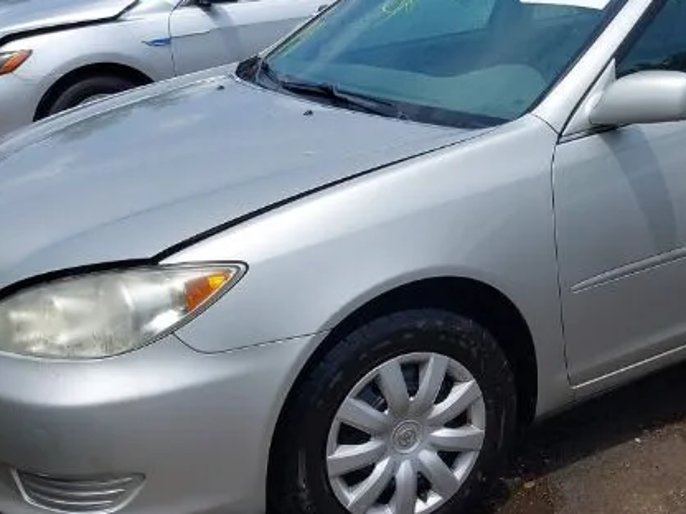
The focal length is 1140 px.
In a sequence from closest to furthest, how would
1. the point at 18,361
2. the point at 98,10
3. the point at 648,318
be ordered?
the point at 18,361, the point at 648,318, the point at 98,10

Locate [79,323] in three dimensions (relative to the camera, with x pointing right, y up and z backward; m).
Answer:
(-0.61, -0.15, -2.73)

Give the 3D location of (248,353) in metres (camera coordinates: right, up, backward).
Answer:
(-0.22, -0.22, -2.69)

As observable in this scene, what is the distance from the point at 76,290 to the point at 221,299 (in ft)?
1.15

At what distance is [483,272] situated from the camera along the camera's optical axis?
9.69ft

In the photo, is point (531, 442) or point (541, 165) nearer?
point (541, 165)

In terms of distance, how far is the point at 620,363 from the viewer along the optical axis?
3.35 metres

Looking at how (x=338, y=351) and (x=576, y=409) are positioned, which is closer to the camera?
(x=338, y=351)

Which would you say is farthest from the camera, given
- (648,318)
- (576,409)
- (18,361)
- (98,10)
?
(98,10)

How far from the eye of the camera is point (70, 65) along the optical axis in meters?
6.74

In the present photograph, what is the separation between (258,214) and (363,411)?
56cm

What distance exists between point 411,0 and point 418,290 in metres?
1.49

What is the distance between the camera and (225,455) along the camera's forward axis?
2737 mm

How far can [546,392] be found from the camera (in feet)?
10.6

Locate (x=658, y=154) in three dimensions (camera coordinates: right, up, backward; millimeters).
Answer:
(919, 299, -3255)

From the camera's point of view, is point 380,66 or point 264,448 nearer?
point 264,448

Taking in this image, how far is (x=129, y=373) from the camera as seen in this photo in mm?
2655

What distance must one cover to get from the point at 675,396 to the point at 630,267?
94 centimetres

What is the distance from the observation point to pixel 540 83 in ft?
10.7

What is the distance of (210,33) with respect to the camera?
697cm

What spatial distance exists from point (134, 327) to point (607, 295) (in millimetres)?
1342

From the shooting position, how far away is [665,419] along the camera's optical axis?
3.82 meters

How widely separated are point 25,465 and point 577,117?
1.69 metres
